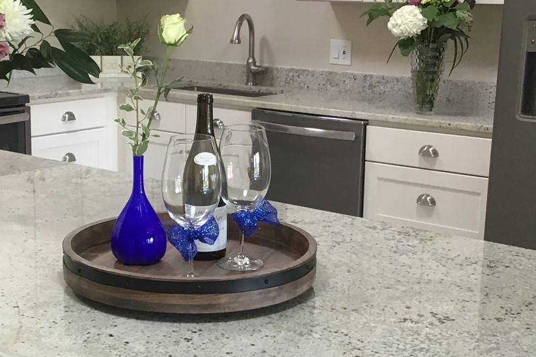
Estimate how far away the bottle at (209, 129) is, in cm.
167.8
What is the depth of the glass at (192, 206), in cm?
155.0
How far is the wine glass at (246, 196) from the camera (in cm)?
164.1
